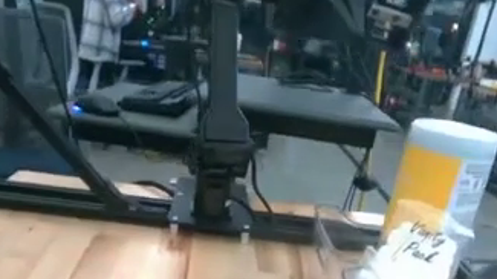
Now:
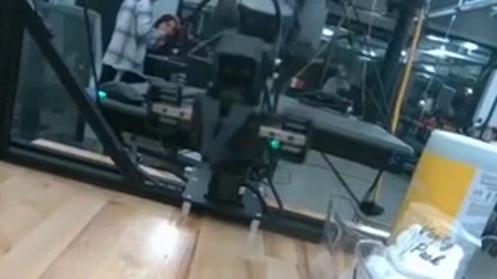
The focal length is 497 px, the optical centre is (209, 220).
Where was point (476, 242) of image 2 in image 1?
[468, 234]
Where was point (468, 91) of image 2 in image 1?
[454, 27]
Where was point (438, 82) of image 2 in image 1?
[422, 23]
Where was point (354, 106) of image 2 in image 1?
[336, 74]
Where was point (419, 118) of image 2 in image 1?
[407, 64]
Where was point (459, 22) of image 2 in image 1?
out of view
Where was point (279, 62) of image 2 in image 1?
moved
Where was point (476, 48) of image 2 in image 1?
out of view
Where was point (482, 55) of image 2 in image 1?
out of view
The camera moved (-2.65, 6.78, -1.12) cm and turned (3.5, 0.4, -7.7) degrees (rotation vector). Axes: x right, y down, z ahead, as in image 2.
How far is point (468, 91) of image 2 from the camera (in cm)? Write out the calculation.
Same point in image 1: (454, 27)
Lens distortion: small
With the camera's turn undone = (454, 27) rotated by (-3.5, -0.4, 7.7) degrees = (466, 95)
Shift in y = 95 - 91 = 4 px, too small to triangulate
Depth by eye: about 497.0 cm
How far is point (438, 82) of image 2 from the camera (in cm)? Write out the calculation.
Same point in image 1: (422, 23)
Lens distortion: small
With the camera's turn undone = (422, 23) rotated by (-3.5, -0.4, 7.7) degrees = (436, 87)
Shift in y = 87 - 82 = 5 px, too small to triangulate
Depth by eye: about 507.8 cm
